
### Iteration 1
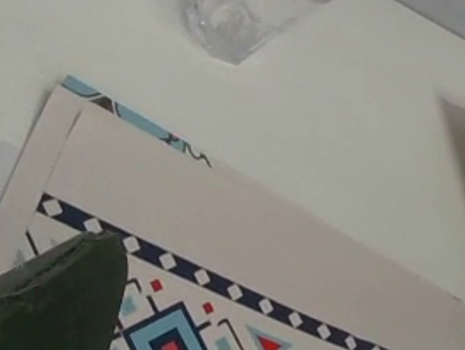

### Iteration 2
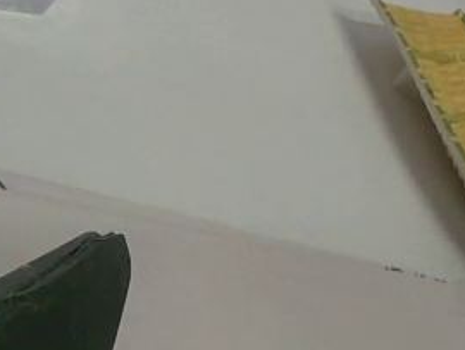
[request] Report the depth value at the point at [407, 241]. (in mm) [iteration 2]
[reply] 350
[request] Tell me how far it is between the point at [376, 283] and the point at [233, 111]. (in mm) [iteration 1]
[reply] 128
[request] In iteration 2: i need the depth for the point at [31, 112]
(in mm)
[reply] 253
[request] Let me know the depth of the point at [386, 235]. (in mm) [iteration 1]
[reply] 412
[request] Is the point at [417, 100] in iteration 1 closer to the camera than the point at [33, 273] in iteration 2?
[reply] Nope.
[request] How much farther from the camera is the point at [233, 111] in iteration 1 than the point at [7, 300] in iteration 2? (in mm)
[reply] 279
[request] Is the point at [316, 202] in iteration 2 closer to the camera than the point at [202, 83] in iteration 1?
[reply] Yep.
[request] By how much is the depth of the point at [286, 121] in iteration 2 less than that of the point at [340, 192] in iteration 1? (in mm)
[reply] 62
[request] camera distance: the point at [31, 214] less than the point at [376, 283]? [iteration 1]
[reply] Yep.
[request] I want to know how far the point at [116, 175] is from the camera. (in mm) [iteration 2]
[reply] 260
